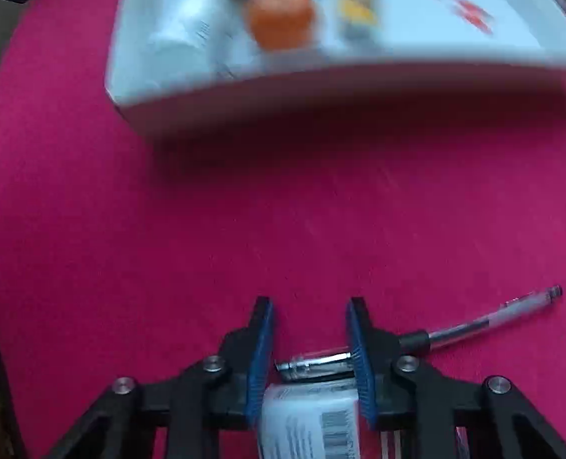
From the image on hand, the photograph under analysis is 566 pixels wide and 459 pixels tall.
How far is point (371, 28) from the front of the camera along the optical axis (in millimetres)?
135

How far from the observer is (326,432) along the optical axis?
7.7 cm

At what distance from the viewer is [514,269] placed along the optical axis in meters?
0.10

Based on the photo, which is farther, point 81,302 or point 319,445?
point 81,302

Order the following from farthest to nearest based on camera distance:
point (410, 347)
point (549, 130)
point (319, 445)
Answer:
point (549, 130)
point (410, 347)
point (319, 445)

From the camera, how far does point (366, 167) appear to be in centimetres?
11.8

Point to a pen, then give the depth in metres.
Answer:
(478, 323), 0.100 metres

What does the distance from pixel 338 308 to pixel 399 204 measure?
0.05 meters

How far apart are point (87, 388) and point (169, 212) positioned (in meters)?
0.09

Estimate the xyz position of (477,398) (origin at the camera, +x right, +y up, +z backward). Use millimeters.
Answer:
(50, -45, -60)

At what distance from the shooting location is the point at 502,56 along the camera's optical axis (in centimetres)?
9.3

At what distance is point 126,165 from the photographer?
12.7cm

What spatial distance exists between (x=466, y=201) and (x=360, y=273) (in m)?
0.06

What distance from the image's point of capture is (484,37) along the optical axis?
0.13m

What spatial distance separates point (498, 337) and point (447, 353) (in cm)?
2.5

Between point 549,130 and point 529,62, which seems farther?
point 549,130

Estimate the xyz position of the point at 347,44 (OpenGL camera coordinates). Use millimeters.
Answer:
(31, 93, -132)

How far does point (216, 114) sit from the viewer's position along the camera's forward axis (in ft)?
0.39
